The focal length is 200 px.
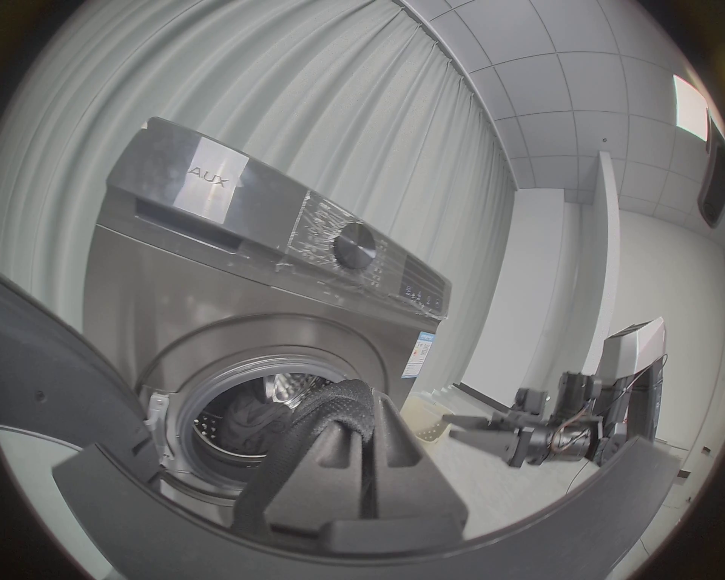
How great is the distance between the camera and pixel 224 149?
151 millimetres

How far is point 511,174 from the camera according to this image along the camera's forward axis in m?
2.09

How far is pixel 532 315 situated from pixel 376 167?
2.33m

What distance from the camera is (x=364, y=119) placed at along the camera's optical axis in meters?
0.77

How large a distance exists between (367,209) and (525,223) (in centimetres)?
254.8

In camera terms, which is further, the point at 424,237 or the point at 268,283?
the point at 424,237

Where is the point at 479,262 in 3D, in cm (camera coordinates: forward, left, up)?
(173.6, -114.7, 25.8)

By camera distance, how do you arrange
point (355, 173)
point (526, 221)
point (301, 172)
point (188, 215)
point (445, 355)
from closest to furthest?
point (188, 215), point (301, 172), point (355, 173), point (445, 355), point (526, 221)

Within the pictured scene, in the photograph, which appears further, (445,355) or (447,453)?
(445,355)

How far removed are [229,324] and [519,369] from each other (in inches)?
105.06

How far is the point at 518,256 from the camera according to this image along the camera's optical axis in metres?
2.09

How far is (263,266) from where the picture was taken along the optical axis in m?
0.20

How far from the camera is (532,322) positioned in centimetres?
181.4

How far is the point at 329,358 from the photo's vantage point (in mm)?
290

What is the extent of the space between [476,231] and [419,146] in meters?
0.97

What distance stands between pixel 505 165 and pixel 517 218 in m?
0.74

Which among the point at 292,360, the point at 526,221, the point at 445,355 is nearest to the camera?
the point at 292,360

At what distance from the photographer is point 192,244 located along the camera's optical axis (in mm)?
154

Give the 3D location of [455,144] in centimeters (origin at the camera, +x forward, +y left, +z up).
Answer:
(121.0, -71.8, 111.4)

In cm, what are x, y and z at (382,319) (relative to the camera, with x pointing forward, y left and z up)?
(32.0, -3.3, -5.0)

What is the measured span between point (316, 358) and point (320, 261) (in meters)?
0.14

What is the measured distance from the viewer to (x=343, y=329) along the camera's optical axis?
288 millimetres

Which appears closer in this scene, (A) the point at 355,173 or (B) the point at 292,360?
(B) the point at 292,360
